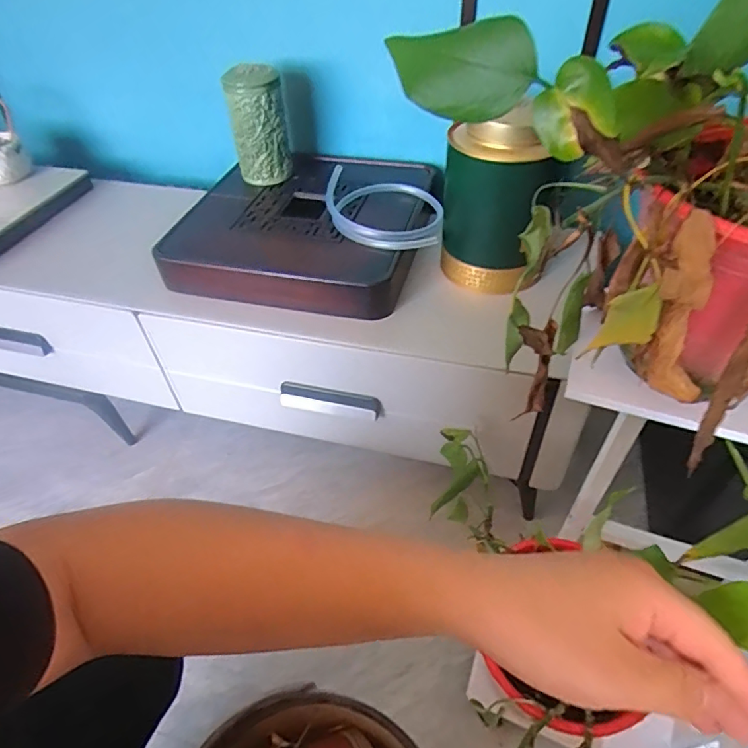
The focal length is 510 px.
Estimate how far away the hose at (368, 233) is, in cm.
76.0
